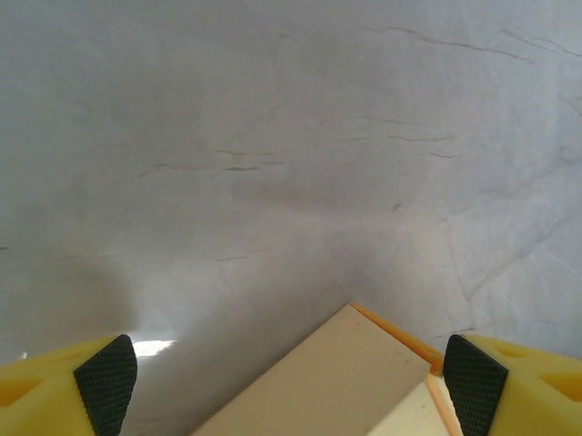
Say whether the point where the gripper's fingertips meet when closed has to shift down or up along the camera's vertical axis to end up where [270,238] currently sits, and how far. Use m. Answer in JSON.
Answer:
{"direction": "up", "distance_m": 0.029}

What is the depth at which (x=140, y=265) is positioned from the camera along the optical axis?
0.10 metres

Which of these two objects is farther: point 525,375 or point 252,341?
point 252,341

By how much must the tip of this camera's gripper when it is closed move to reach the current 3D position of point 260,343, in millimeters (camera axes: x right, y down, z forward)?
(-9, 7, 27)

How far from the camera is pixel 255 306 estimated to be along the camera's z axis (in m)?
0.12

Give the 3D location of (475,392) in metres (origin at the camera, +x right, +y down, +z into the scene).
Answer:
(0.042, 0.039, 0.079)

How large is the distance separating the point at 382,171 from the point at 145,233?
0.08m

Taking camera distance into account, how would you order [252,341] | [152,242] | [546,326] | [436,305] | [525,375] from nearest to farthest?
1. [525,375]
2. [152,242]
3. [252,341]
4. [436,305]
5. [546,326]

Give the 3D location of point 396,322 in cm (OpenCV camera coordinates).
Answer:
(4.4, 4.1, 14.0)

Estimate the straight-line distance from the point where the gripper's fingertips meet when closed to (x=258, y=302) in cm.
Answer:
2.6

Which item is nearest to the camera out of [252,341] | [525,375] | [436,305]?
[525,375]

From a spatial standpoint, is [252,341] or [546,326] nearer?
[252,341]

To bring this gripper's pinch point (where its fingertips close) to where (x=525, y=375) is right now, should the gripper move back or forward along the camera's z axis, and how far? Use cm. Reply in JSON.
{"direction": "back", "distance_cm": 2.7}

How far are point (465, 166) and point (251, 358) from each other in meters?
0.10

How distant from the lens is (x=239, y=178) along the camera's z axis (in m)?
0.10

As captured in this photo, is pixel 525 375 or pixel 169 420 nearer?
pixel 525 375

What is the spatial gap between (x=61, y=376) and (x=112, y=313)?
32 millimetres

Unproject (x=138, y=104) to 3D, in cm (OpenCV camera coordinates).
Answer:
(-3.6, -2.8, 8.8)

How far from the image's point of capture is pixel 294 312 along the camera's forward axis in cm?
12.1

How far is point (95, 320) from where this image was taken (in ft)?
0.32

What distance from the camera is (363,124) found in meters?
0.11

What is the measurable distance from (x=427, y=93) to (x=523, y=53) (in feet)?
0.14

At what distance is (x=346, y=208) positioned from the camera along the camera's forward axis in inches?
4.62

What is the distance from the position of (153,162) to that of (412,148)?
0.271ft

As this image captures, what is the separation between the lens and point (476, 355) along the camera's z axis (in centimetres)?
7.9

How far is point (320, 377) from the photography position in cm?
10.7

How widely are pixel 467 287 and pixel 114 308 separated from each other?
13.4 centimetres
